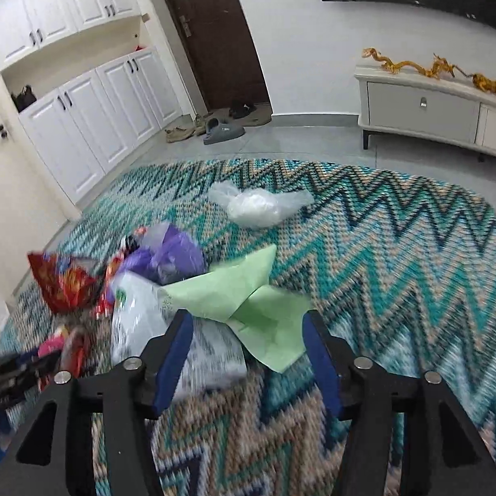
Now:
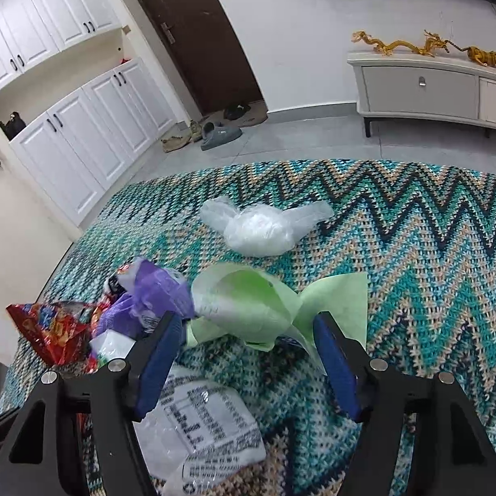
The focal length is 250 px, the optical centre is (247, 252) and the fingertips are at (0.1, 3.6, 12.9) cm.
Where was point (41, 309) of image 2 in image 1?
[58, 259]
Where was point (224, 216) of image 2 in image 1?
[228, 195]
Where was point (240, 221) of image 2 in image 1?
[242, 198]
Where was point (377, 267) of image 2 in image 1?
[343, 242]
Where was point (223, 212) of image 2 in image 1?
[228, 192]
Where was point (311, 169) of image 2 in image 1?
[301, 167]
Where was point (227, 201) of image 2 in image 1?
[232, 185]
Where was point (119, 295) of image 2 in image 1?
[132, 251]
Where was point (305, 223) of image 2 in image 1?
[291, 206]
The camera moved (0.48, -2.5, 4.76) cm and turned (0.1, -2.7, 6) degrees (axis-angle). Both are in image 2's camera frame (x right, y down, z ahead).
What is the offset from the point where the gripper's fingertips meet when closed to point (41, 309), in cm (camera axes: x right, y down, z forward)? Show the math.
Match in image 1: (58, 259)
Lens distortion: too large to triangulate
Depth by eye ≈ 16.7 cm
Right of the camera ≈ -19.1 cm
Down from the camera ≈ 5.3 cm
From the fingertips = (right, down, depth) - fingertips = (-19.1, 5.3, 16.7) - (0.1, 3.6, 12.9) = (-19.2, 1.7, 3.8) cm
Between the fingers? no
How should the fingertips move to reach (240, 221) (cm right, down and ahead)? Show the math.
Match in image 1: (242, 198)
Lens distortion: small
Corrected for the turn = (242, 198) rotated by (-0.1, 2.7, -6) degrees = (248, 199)
Parallax in y = 199 - 221 = -22 px
Pixels from centre = 199 - 252 = -53 px
Depth = (focal length · move down - pixels from centre · move ahead) / parallax = (250 · (-2.5) - (-53) · 4.76) / (-22) = (-625 - (-252.28)) / (-22) = -372.72 / (-22) = 16.9 cm
Right of the camera = (x - centre x) · depth / focal length = (240 - 247) · 16.9 / 250 = -0.5 cm
Down from the camera = (y - centre y) · depth / focal length = (221 - 252) · 16.9 / 250 = -2.1 cm
From the fingertips = (right, down, depth) - fingertips = (-0.5, -2.1, 16.9) - (0.1, 3.6, 12.9) = (-0.6, -5.7, 4.0) cm
Between the fingers? no
